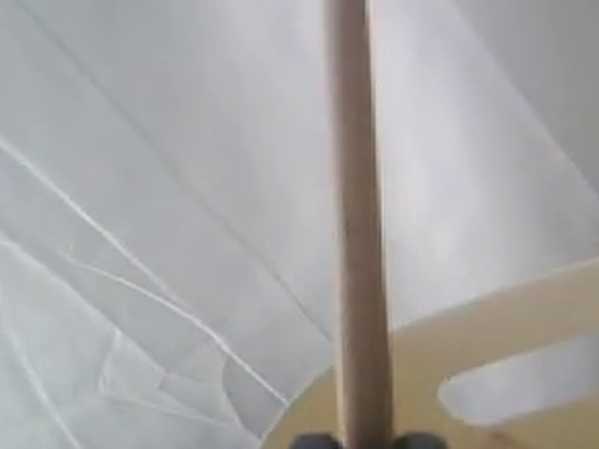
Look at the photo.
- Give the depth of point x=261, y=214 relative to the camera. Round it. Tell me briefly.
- About 45 cm.
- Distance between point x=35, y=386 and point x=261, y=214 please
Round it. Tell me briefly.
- I'd say 20 cm.
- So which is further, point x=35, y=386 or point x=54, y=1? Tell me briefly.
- The more distant is point x=35, y=386.
